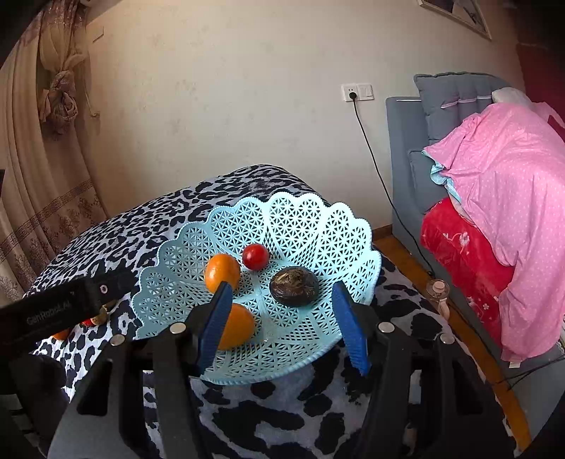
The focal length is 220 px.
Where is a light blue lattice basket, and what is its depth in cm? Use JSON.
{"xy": [301, 231], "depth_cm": 24.4}
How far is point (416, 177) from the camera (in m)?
0.913
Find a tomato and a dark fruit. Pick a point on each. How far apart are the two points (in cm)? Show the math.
Tomato: at (256, 255), depth ≈ 22.6 cm
Dark fruit: at (295, 286), depth ≈ 17.7 cm
Offset in the image plane ≈ 4.3 cm
Depth offset = 22.6 - 17.7 = 4.9 cm
Distance = √(offset in the image plane² + depth offset²) = √(4.3² + 4.9²) = 6.5 cm
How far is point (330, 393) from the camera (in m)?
0.112
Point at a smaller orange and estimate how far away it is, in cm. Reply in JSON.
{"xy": [238, 330], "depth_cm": 15.0}
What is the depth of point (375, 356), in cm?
6.5
